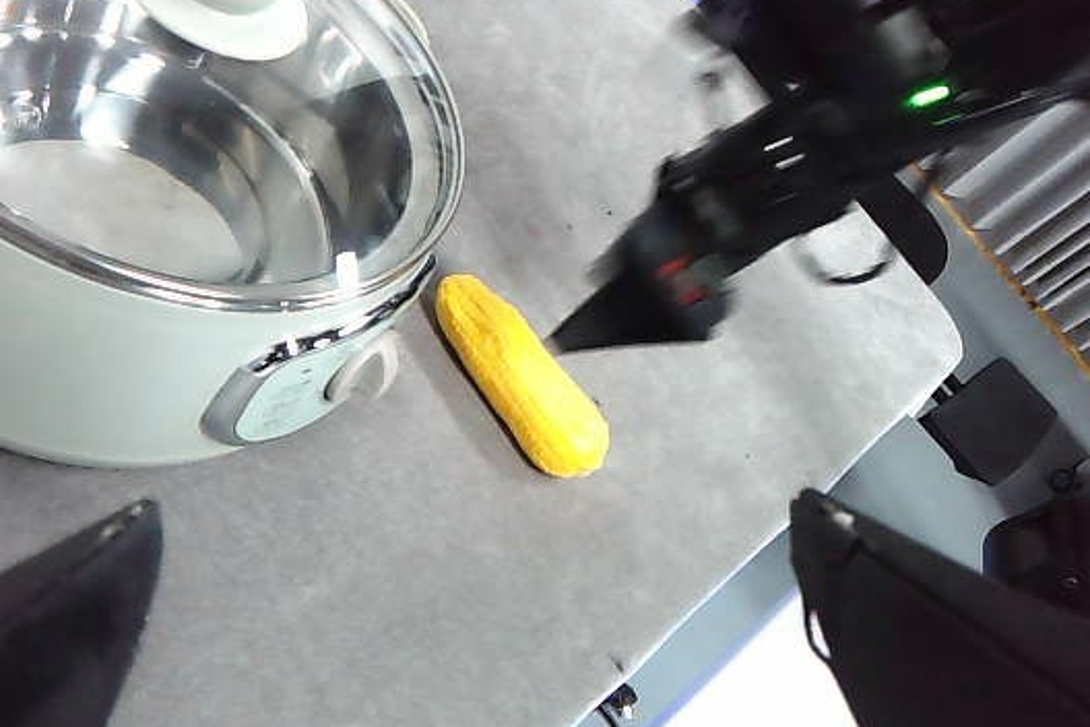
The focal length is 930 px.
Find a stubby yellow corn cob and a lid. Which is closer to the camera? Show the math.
Stubby yellow corn cob: pixel (556, 422), depth ≈ 50.2 cm
Lid: pixel (106, 46), depth ≈ 42.5 cm
Depths: 42.5 < 50.2
Closer: lid
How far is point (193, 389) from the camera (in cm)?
33.3
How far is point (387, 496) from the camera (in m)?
0.460
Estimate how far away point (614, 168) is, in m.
0.738
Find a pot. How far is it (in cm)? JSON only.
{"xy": [135, 170], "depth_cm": 46.5}
